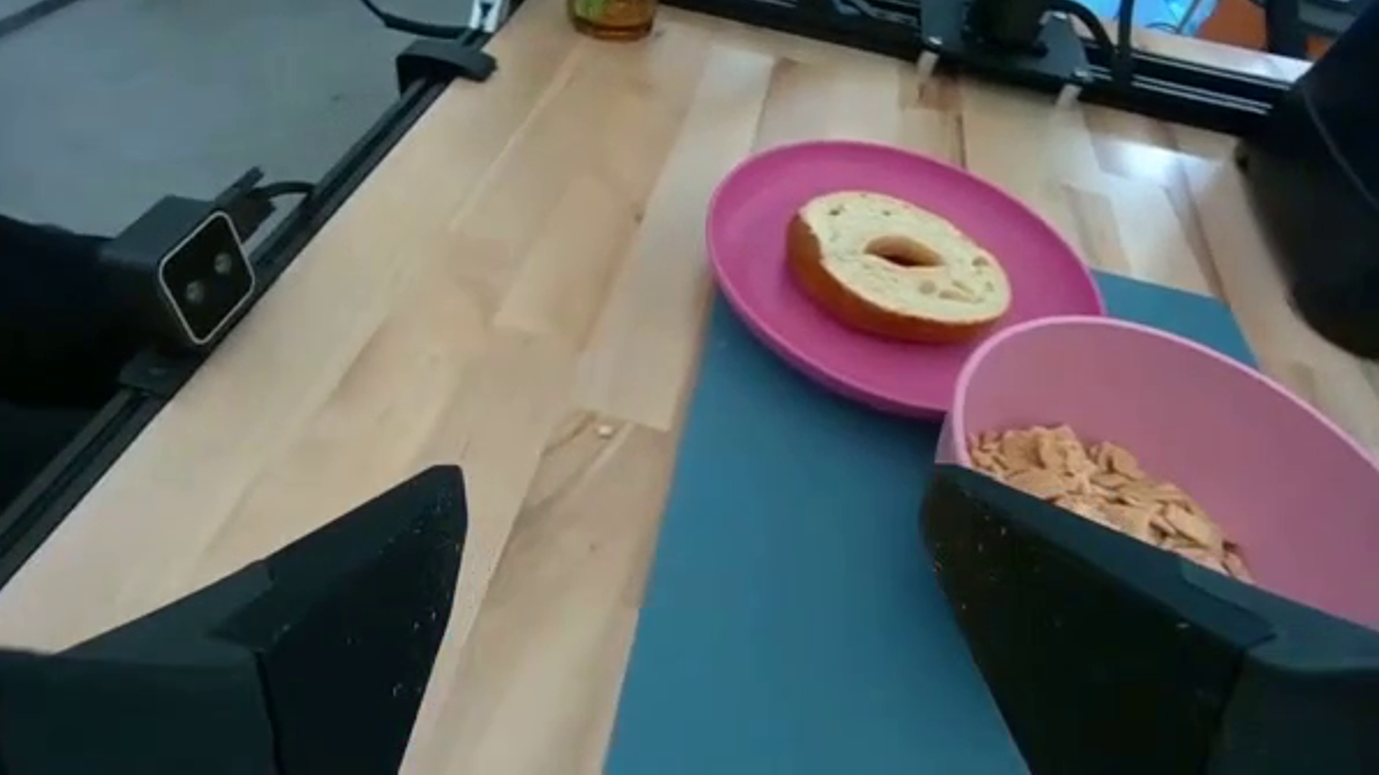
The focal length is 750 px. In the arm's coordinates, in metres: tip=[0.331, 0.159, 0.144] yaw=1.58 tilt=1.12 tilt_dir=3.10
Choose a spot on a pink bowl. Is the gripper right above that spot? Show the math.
Pink bowl: pixel (1227, 438)
Where the gripper would land: below the picture
Error right in the picture ≈ 0.231 m
Error up in the picture ≈ 0.115 m
Picture right, in the arm's axes = (cos(yaw), sin(yaw)) = (cos(1.58), sin(1.58)) = (-0.009, 1.000)
Picture up, in the arm's axes = (-sin(yaw), cos(yaw)) = (-1.000, -0.009)
Move = error right × picture right + error up × picture up = 0.231 × (-0.009, 1.000) + 0.115 × (-1.000, -0.009) = (-0.117, 0.230) m
Target = tip + move = (0.331, 0.159) + (-0.117, 0.230) = (0.214, 0.389) m
Length of the move = √((-0.117)² + 0.230²) = 0.258 m
Lined up (within 0.02 m)? 0.258 ≥ 0.02, so no
